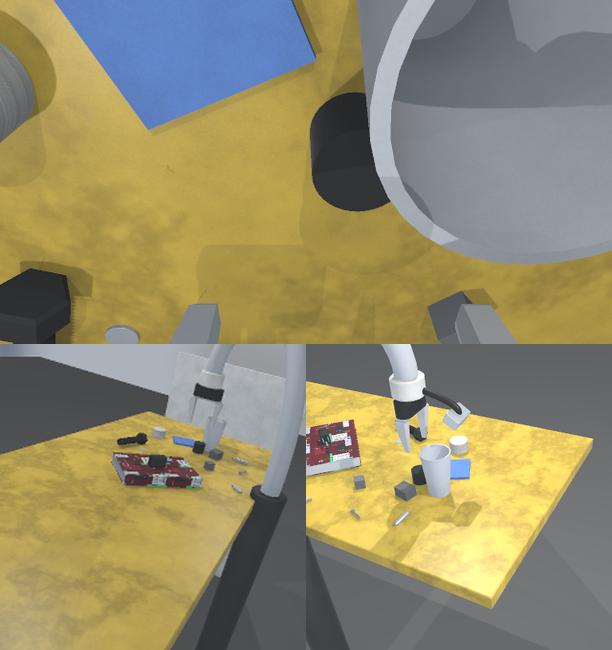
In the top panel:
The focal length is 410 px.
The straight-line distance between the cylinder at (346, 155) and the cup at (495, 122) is 5.2 cm.
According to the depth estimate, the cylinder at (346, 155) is 14.5 cm from the camera.
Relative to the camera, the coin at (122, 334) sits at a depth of 24.9 cm.
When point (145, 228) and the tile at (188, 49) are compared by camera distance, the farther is point (145, 228).
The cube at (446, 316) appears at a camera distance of 23.0 cm.
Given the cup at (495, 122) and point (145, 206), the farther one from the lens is point (145, 206).
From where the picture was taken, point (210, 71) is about 15.3 cm away.
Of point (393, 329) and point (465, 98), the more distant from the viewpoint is point (393, 329).
